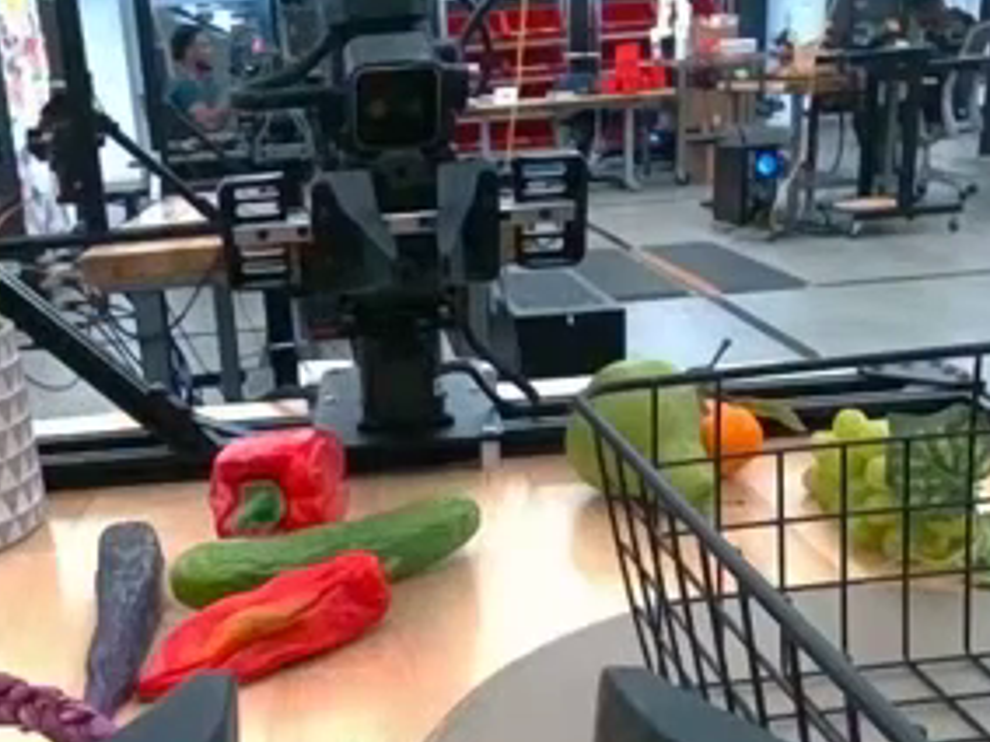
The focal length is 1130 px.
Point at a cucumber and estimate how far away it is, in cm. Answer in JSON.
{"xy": [425, 530], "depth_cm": 56.1}
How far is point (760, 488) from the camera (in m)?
0.651
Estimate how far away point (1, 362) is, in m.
0.657
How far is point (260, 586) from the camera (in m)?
0.528
